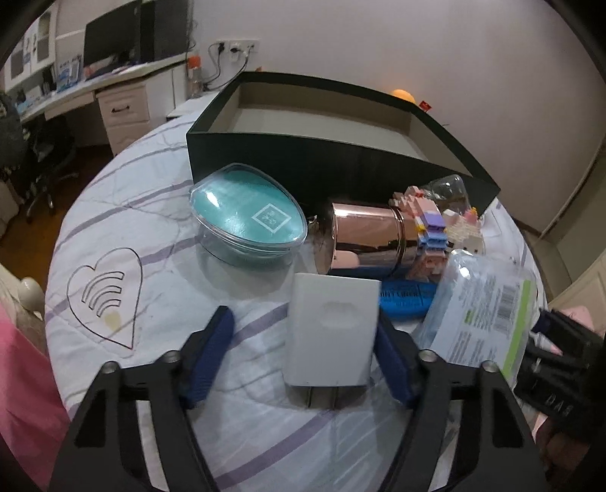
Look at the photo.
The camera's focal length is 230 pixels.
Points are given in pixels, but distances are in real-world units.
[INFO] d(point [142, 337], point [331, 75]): 1.425 m
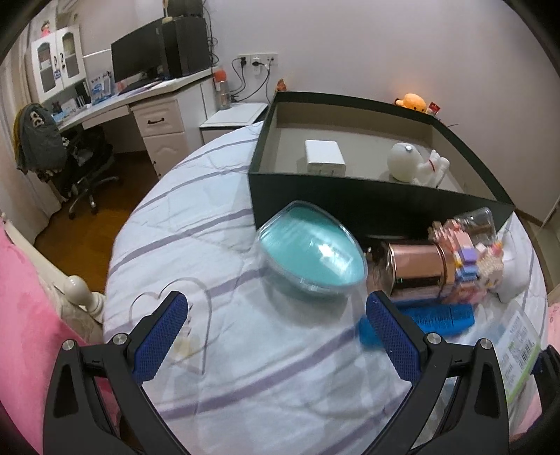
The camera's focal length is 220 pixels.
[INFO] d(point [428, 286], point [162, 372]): 0.173 m
